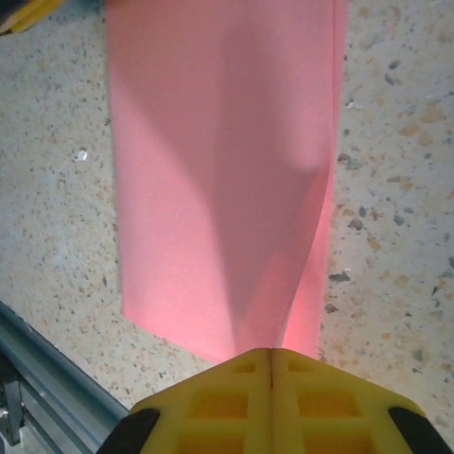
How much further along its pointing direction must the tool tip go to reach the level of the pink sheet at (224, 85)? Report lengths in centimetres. 4.6 centimetres.
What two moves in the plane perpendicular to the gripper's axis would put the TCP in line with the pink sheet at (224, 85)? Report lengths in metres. Left by 0.014 metres, up by 0.063 metres.
